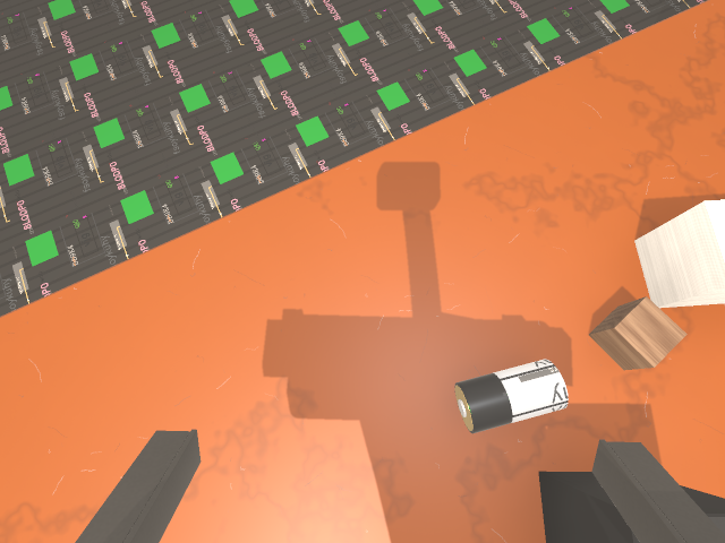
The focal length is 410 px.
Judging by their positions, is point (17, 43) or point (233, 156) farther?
point (17, 43)

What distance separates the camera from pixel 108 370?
23.4 centimetres

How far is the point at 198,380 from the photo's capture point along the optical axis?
23.2 cm

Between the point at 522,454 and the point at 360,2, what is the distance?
1.657m

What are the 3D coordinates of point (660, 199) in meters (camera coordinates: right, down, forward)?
(0.189, -0.045, 0.260)

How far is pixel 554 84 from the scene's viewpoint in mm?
286

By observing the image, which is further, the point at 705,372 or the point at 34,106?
the point at 34,106

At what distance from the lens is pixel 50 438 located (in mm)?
224

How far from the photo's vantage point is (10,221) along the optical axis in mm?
1254

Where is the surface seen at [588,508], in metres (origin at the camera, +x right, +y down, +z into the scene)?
(0.092, 0.096, 0.167)

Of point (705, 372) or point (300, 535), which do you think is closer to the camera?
point (300, 535)

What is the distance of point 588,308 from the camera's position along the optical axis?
24.1 centimetres

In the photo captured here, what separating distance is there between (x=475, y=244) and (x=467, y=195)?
3.4cm

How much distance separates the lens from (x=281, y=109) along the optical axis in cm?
135.8

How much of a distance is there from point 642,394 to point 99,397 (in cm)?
30.2

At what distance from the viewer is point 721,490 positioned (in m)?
0.213

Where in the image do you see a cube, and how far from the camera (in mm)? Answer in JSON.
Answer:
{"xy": [638, 335], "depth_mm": 210}

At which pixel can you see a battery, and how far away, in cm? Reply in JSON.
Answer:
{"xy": [511, 395], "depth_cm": 20.3}

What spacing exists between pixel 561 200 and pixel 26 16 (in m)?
2.013
